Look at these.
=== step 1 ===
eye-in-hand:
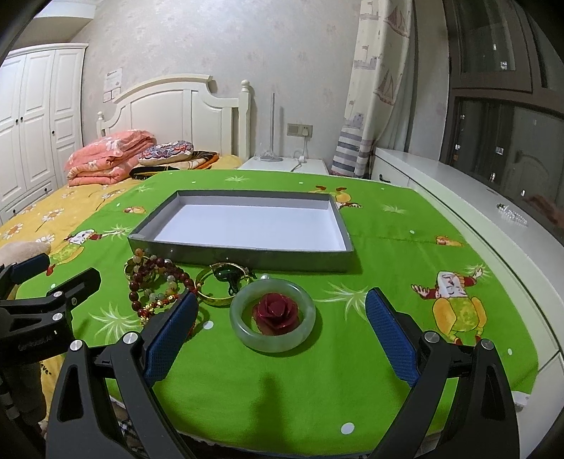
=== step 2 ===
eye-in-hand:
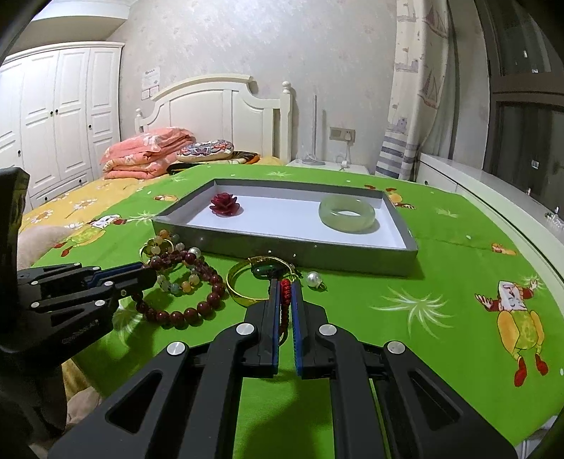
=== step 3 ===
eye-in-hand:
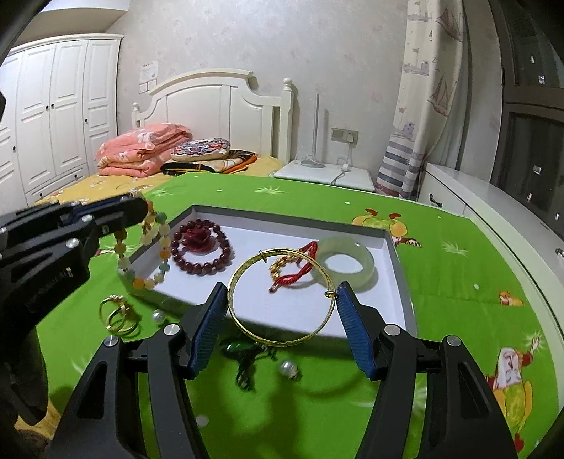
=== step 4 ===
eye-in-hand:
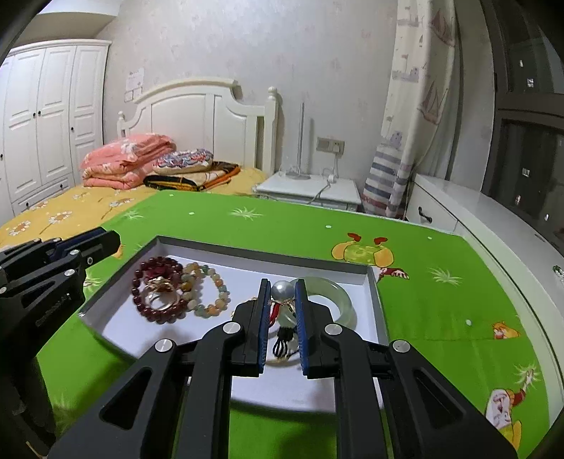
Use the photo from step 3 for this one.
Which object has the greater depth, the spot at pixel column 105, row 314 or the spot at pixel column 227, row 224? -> The spot at pixel column 227, row 224 is farther.
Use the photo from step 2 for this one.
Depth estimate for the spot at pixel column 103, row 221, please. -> It's 29.7 centimetres away.
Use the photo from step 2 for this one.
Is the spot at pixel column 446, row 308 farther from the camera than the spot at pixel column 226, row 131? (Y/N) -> N
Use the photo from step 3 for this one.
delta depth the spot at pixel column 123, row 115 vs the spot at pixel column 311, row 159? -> 24.3 centimetres behind.
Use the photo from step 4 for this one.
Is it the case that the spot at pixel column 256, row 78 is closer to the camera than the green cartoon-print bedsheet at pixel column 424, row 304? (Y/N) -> N
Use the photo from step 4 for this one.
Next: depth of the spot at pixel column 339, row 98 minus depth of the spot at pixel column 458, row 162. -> Just about 42.8 centimetres.
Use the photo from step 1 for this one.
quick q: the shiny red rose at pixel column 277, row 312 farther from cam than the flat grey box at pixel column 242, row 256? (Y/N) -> N
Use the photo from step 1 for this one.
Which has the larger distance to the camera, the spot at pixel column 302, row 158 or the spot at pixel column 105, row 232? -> The spot at pixel column 302, row 158 is further away.
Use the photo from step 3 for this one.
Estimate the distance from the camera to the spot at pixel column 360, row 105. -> Approximately 113.7 centimetres.
